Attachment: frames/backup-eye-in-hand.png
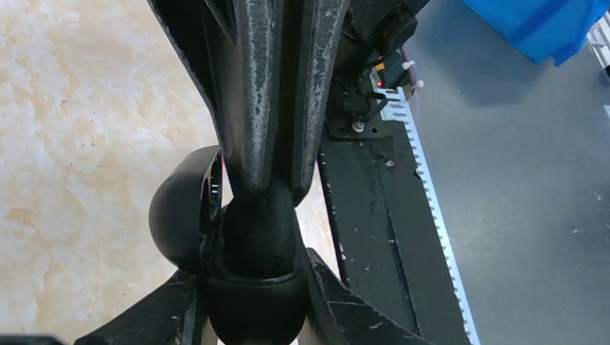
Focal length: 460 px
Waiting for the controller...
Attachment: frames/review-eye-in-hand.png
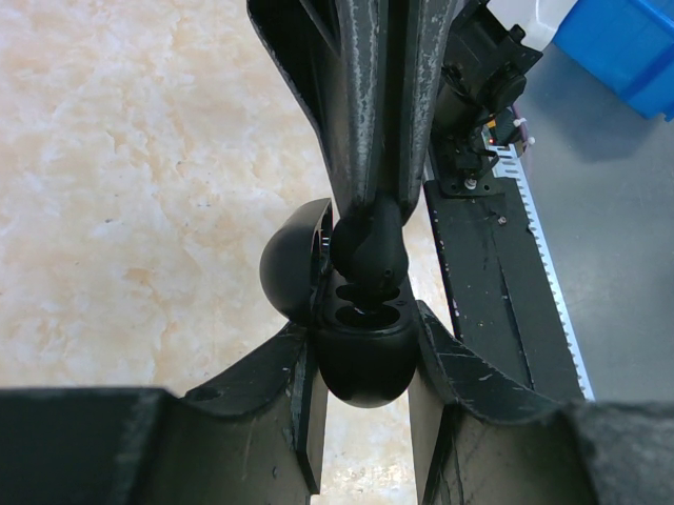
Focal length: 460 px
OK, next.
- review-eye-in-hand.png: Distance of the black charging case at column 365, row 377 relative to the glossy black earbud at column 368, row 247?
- 1.1 inches
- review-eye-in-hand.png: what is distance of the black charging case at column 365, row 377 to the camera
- 3.9 inches
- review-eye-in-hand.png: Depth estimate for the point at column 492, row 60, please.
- 15.6 inches
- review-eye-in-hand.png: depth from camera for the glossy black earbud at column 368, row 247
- 3.8 inches
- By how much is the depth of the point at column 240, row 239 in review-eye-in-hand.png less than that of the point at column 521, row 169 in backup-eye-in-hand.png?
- 6.6 inches
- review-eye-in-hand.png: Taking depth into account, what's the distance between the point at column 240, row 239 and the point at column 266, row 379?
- 13.7 inches
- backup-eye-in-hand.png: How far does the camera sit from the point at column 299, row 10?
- 3.7 inches
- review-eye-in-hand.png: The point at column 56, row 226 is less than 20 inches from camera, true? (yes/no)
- Yes
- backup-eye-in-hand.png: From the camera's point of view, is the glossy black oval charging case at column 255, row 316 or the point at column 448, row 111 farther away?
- The point at column 448, row 111
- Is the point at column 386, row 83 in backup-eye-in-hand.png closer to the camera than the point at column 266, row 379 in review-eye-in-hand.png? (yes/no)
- No
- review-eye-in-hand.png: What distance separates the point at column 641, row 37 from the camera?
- 21.8 inches
